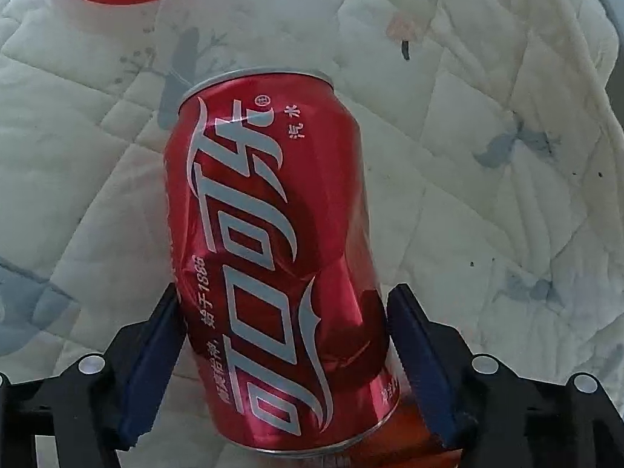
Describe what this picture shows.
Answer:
A dented red Coca-Cola can with white Chinese lettering lies on a pale quilted cloth between the dark fingers of a gripper.
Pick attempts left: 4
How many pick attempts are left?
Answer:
There are 4 pick attempts left.
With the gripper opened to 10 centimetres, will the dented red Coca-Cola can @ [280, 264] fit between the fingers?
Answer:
yes
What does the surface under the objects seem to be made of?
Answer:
Quilted fabric
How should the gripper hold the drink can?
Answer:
Gently, without crushing it
